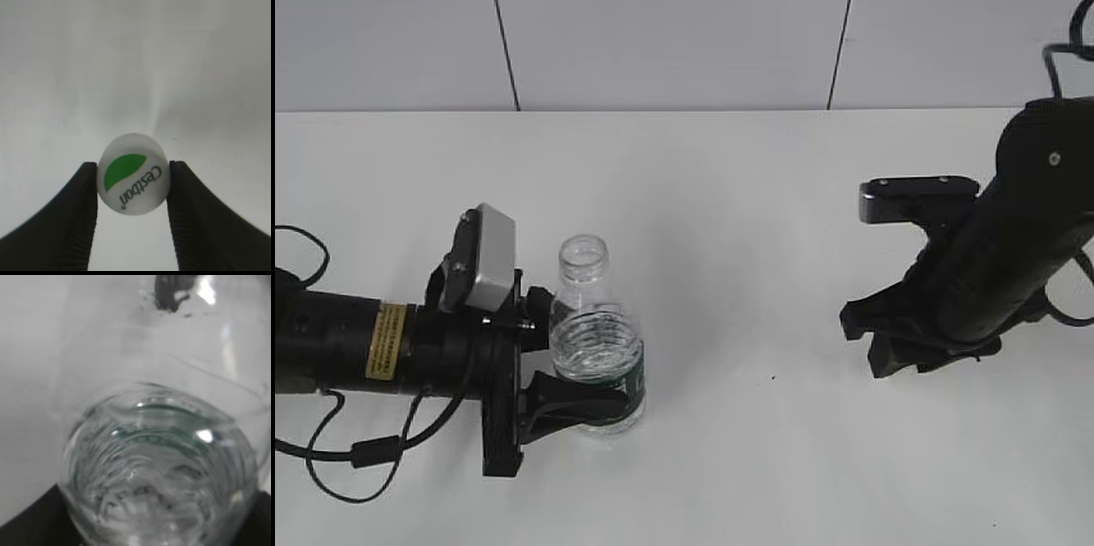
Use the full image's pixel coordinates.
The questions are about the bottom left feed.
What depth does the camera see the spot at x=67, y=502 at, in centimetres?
9 centimetres
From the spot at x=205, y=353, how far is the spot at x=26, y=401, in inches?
7 inches
